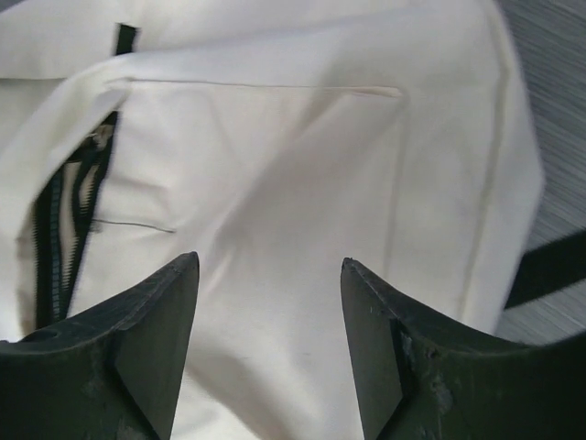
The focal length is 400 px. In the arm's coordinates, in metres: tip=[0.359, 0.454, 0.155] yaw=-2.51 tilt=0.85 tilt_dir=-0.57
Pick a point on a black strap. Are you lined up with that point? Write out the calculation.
Black strap: at (580, 257)
Spot straight below the gripper: (296, 251)
Gap right in the picture ≈ 0.136 m
Gap up in the picture ≈ -0.010 m
Picture right, in the arm's axes = (cos(yaw), sin(yaw)) = (cos(-2.51), sin(-2.51)) = (-0.807, -0.590)
Picture up, in the arm's axes = (-sin(yaw), cos(yaw)) = (0.590, -0.807)
Move = gap right · picture right + gap up · picture up = 0.136 · (-0.807, -0.590) + (-0.010) · (0.590, -0.807) = (-0.116, -0.072) m
Target = tip + move = (0.359, 0.454) + (-0.116, -0.072) = (0.243, 0.382) m
Length of the move = √((-0.116)² + (-0.072)²) = 0.137 m
Lined up (within 0.02 m)? 0.137 ≥ 0.02, so no
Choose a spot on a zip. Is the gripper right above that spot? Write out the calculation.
Zip: at (54, 237)
Spot straight below the gripper: (296, 251)
Gap right in the picture ≈ -0.125 m
Gap up in the picture ≈ 0.002 m
Picture right, in the arm's axes = (cos(yaw), sin(yaw)) = (cos(-2.51), sin(-2.51)) = (-0.807, -0.590)
Picture up, in the arm's axes = (-sin(yaw), cos(yaw)) = (0.590, -0.807)
Move = gap right · picture right + gap up · picture up = -0.125 · (-0.807, -0.590) + 0.002 · (0.590, -0.807) = (0.102, 0.072) m
Target = tip + move = (0.359, 0.454) + (0.102, 0.072) = (0.461, 0.526) m
Length of the move = √(0.102² + 0.072²) = 0.125 m
Lined up (within 0.02 m)? 0.125 ≥ 0.02, so no
